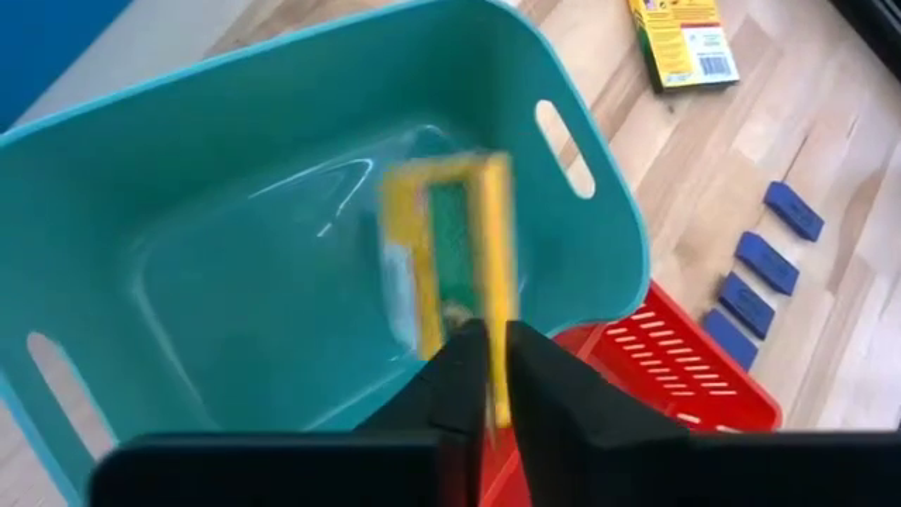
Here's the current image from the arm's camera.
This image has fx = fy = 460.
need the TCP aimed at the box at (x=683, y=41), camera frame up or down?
Up
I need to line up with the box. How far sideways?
Right: 14.5 cm
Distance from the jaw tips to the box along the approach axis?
24.5 cm
